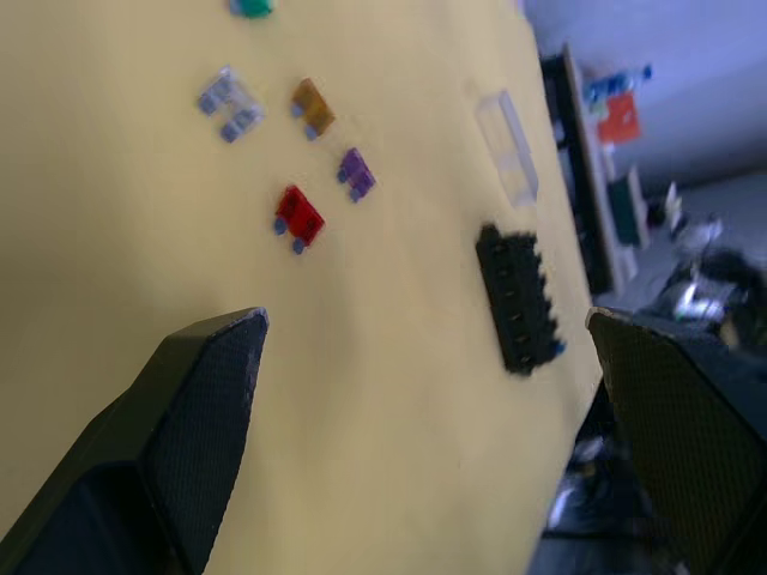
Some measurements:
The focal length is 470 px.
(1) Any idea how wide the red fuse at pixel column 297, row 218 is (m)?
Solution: roughly 0.018 m
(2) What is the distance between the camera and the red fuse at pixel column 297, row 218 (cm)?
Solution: The red fuse at pixel column 297, row 218 sits about 16.2 cm away.
